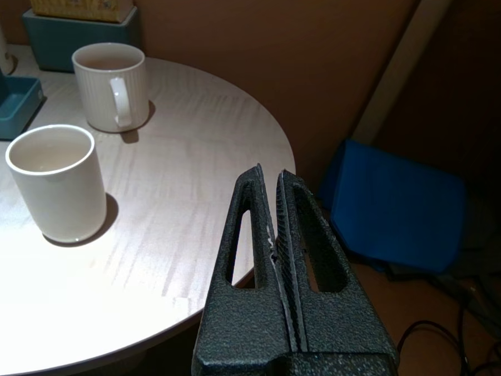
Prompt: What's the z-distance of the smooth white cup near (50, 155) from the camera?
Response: Approx. 13.9 inches.

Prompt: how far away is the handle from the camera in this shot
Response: Approx. 18.7 inches.

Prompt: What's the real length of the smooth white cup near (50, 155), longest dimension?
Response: Approx. 4.6 inches.

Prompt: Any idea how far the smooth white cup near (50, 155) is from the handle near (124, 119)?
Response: Approx. 5.5 inches.

